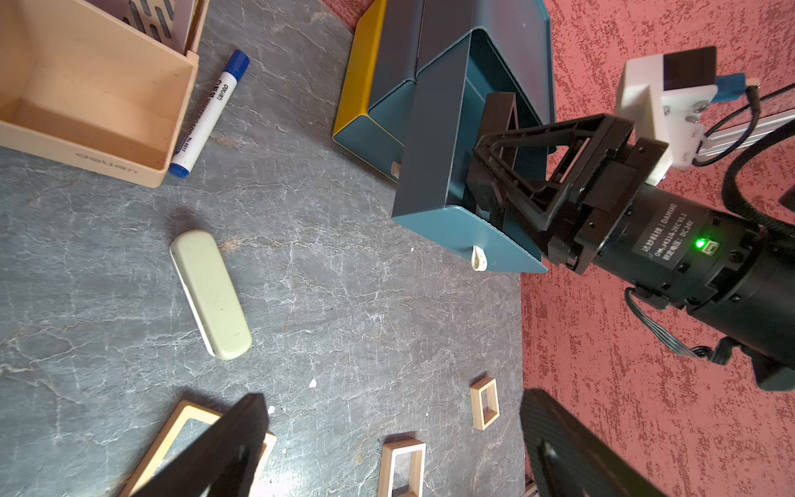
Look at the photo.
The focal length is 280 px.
Measured in the wrist cam image, the blue-capped marker at x=189, y=150's vertical distance from the end effector's aim line is 5 cm up.
Centering the claw on the blue cap at x=238, y=63 means moving it 16 cm to the left and 12 cm up.
Laterally, the blue-capped marker at x=189, y=150 lies away from the gripper tips by 18 cm to the left.
Looking through the camera, the blue cap at x=238, y=63 is about 29 cm away.
